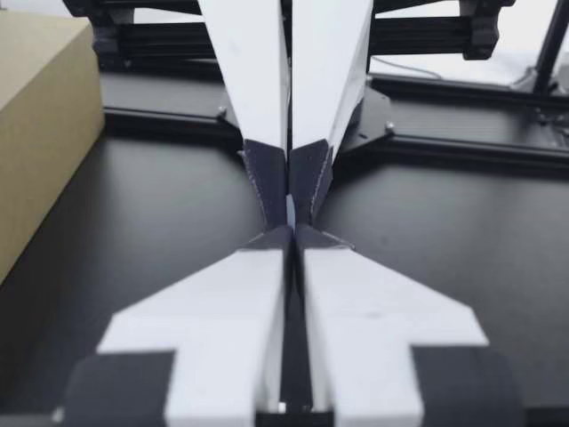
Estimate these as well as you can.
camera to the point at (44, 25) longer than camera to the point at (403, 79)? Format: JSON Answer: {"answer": false}
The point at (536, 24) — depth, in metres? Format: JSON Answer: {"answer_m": 0.740}
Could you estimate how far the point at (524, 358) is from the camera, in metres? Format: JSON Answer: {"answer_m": 0.416}
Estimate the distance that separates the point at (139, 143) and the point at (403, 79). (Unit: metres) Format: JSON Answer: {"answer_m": 0.353}
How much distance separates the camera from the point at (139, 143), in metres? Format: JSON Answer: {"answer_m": 0.605}
